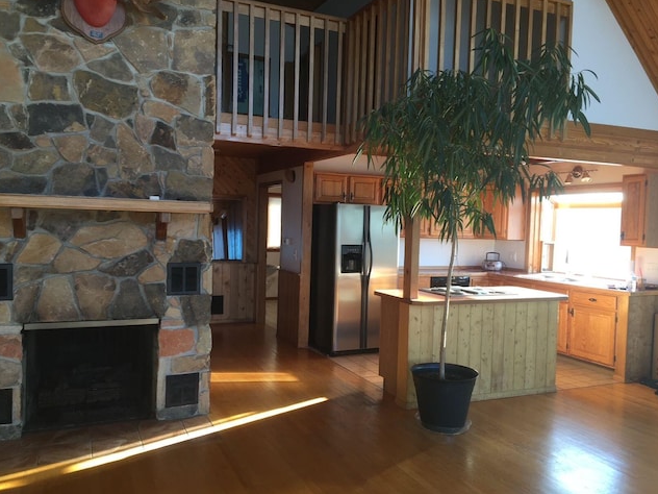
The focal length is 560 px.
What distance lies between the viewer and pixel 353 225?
20.0 feet

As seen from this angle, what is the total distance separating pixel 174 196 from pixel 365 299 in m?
2.86

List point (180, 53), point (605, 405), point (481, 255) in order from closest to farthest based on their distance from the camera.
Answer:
point (180, 53) < point (605, 405) < point (481, 255)

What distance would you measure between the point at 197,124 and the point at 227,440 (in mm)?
2160

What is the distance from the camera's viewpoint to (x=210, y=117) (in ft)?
13.1

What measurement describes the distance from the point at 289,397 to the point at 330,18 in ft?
11.3

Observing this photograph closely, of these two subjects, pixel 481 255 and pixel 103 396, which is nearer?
pixel 103 396

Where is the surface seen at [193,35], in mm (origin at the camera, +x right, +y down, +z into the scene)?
(-947, -1470, 3917)

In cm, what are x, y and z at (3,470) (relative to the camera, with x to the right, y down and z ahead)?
(-181, 125, 314)

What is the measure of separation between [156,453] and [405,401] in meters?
1.92

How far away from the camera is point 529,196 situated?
6.39 metres

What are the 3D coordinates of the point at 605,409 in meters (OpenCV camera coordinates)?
(2.22, 1.30, 4.51)

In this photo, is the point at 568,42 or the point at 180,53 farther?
the point at 568,42

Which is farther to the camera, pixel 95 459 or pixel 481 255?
pixel 481 255

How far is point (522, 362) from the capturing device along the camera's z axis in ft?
15.9

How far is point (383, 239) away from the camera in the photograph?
245 inches

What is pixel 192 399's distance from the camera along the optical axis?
4066 millimetres

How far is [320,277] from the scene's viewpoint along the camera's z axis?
6325 millimetres

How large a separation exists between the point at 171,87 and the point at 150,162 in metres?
0.54

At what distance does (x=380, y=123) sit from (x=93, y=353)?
2933 mm

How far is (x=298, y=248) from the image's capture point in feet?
21.1

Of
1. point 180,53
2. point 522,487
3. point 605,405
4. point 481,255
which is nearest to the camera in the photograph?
point 522,487

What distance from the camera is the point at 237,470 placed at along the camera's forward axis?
3230 millimetres
